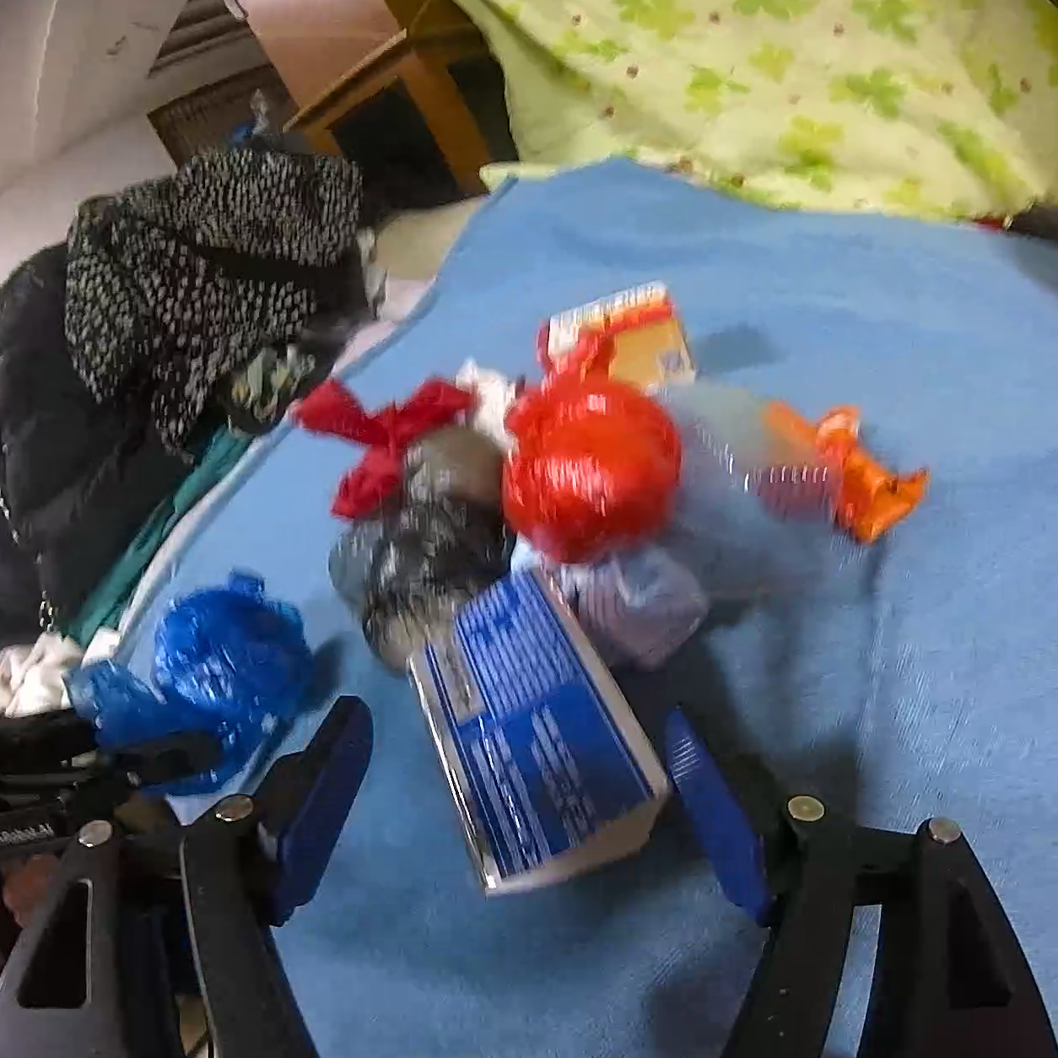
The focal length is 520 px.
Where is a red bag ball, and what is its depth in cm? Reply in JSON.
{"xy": [591, 468], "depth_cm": 13.3}
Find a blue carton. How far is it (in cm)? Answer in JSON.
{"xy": [540, 730], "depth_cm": 13.7}
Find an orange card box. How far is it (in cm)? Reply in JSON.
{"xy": [624, 325], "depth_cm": 25.5}
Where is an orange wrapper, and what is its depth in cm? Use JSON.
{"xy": [860, 468], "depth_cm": 15.1}
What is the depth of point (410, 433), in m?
0.243
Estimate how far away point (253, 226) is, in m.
0.642
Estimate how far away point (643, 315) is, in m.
0.252
